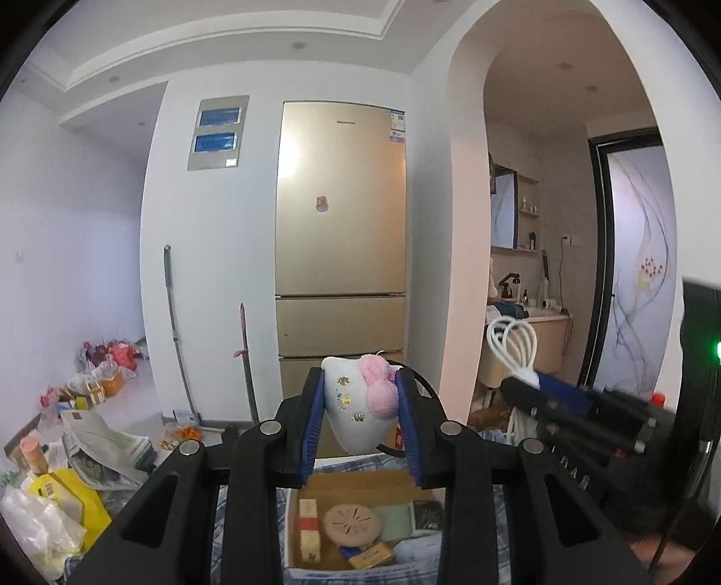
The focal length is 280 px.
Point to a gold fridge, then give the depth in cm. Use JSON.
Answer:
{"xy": [340, 234], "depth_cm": 104.3}

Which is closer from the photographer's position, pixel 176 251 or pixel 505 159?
pixel 176 251

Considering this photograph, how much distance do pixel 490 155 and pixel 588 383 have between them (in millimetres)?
1740

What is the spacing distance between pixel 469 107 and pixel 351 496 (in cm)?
167.7

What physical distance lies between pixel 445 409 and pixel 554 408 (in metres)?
1.428

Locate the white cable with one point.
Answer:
[512,342]

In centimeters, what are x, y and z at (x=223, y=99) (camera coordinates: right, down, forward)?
(-85.6, -127.8, 122.1)

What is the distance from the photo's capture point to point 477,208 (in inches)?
48.61

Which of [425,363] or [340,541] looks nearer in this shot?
[340,541]

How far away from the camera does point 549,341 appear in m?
1.488

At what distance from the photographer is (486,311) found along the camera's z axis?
1.351m

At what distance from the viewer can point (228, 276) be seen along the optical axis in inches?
56.94

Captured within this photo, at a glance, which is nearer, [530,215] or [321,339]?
[321,339]

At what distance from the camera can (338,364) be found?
0.115m

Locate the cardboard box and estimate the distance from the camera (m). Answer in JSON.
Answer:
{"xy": [361, 522], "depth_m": 0.295}

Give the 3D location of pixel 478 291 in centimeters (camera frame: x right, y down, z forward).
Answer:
(59.4, -6.2, 130.9)

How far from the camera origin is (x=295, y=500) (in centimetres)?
34.7

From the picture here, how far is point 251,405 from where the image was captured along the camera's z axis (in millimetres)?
1251

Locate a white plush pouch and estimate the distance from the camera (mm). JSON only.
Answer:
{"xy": [356, 414], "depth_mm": 105}

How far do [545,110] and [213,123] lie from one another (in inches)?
90.03

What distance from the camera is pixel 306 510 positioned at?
0.293 metres
